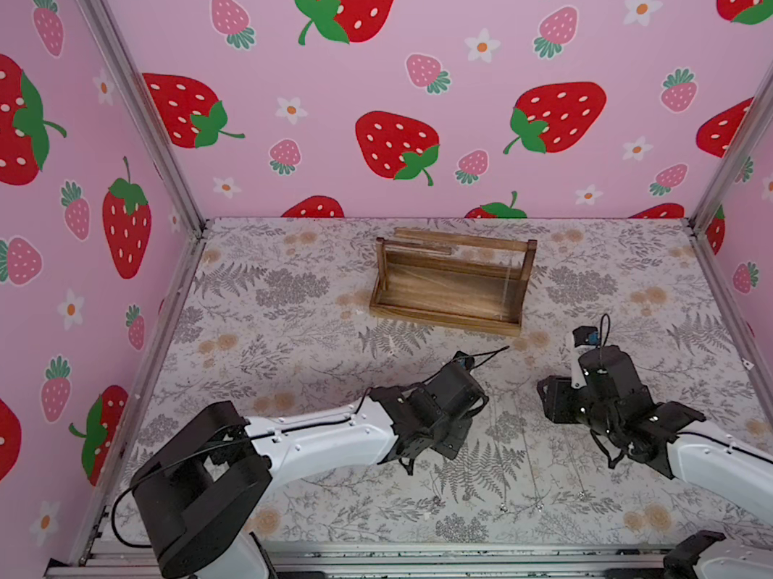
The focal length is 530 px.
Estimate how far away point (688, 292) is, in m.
1.113
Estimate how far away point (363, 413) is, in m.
0.589
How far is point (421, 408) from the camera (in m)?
0.675
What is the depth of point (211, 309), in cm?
108.6
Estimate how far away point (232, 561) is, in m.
0.559
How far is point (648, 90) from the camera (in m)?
1.025
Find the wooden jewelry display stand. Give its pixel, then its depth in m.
(424, 275), 1.136 m
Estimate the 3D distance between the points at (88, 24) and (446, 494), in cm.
97.2
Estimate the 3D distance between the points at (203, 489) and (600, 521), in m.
0.622
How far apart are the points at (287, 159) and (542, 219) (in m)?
0.598
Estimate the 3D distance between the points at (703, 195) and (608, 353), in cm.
71.7
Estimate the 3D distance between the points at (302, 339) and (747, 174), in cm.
98.2
